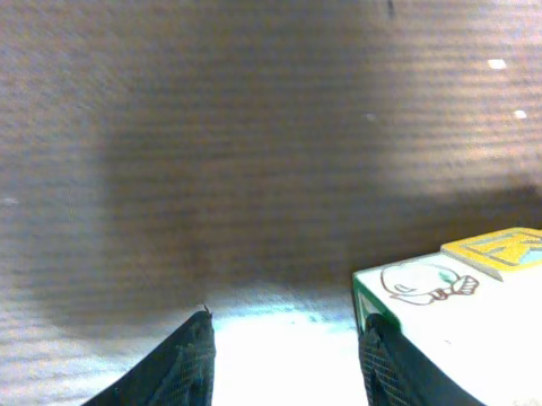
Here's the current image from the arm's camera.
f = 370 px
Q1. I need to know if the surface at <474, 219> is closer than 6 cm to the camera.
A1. No.

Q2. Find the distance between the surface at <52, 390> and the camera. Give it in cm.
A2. About 10.7 cm.

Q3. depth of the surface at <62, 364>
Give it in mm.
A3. About 106 mm.

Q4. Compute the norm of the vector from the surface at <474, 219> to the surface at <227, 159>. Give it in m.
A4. About 0.081 m.

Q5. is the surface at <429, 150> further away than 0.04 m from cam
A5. Yes.

